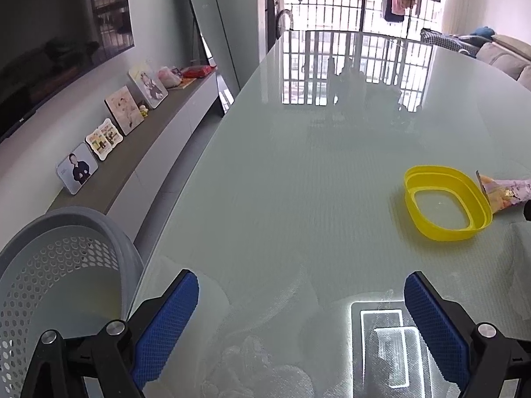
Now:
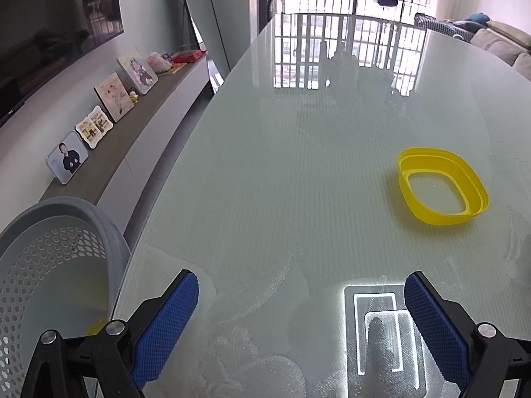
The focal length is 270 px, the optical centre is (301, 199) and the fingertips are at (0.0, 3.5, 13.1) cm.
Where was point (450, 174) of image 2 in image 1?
[456, 191]
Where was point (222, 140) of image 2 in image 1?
[234, 156]
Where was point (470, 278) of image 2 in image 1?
[473, 292]
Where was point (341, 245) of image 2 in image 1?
[349, 261]
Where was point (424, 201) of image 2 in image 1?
[429, 217]
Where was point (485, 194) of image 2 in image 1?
[488, 210]
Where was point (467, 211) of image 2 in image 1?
[471, 227]
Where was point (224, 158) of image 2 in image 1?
[236, 174]
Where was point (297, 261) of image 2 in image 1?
[308, 275]
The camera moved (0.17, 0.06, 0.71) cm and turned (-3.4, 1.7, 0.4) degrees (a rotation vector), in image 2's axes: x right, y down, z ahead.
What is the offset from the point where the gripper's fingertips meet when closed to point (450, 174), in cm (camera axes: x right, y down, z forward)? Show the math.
Match in image 1: (456, 191)
Lens distortion: too large to triangulate
Depth: about 20.2 cm
Right of the camera: about 12.6 cm
Down from the camera: about -2.1 cm
From the fingertips = (right, down, depth) - fingertips = (12.6, -2.1, 20.2) - (0.0, 3.5, 13.1) = (12.6, -5.6, 7.1) cm
Between the fingers? no
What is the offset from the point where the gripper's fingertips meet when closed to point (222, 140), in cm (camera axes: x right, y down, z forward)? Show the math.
Match in image 1: (234, 156)
Lens distortion: small
Without the rotation = (234, 156) rotated by (3.4, -1.7, -0.4) degrees = (224, 139)
Parallax in x = 224 - 222 = 2 px, too small to triangulate
Depth: about 23.4 cm
Right of the camera: about -7.2 cm
Down from the camera: about -5.3 cm
From the fingertips = (right, down, depth) - fingertips = (-7.2, -5.3, 23.4) - (0.0, 3.5, 13.1) = (-7.2, -8.8, 10.3) cm
Between the fingers? no
